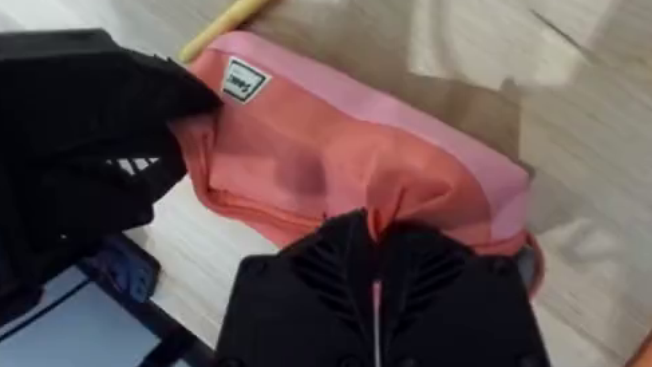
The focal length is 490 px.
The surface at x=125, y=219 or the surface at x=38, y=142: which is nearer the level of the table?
the surface at x=125, y=219
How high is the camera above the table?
245 mm
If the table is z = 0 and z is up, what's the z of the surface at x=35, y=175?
146 mm
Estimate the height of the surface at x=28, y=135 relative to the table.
143 mm
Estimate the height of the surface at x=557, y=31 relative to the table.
0 mm
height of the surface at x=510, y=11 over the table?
0 mm
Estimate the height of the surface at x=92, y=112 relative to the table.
121 mm
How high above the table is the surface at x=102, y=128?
119 mm
